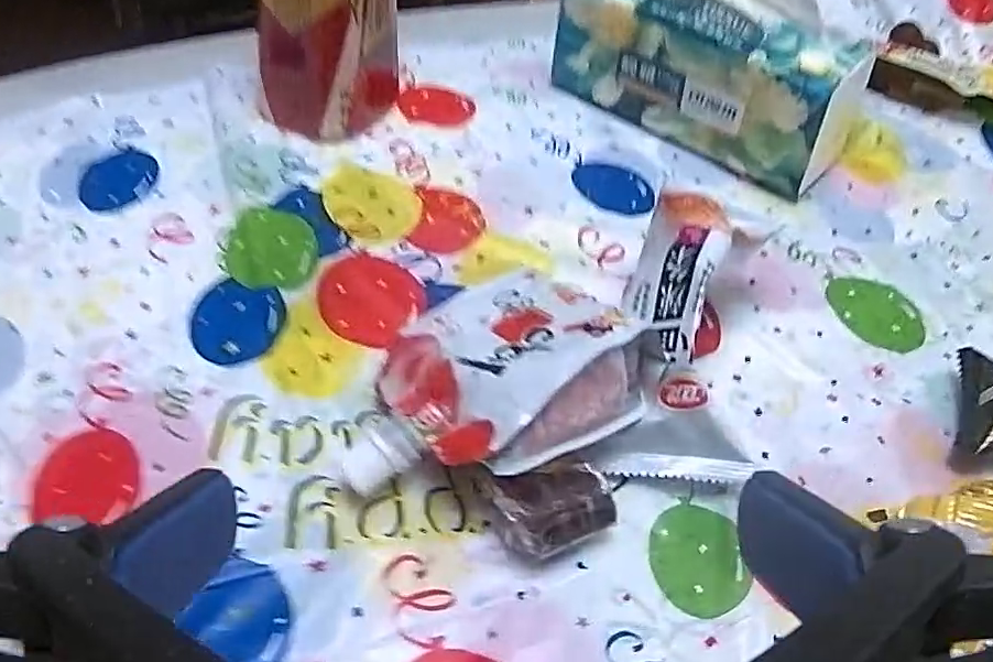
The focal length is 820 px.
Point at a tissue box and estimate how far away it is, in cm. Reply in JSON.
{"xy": [707, 66], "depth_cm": 39.7}
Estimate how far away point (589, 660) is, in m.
0.227
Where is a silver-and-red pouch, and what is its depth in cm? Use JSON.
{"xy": [511, 384], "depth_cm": 25.2}
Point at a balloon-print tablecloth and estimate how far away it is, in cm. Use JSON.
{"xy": [896, 240], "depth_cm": 39.4}
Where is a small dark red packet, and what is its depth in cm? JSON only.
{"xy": [548, 507], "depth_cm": 24.3}
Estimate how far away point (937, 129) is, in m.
0.489
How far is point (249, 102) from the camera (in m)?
0.428
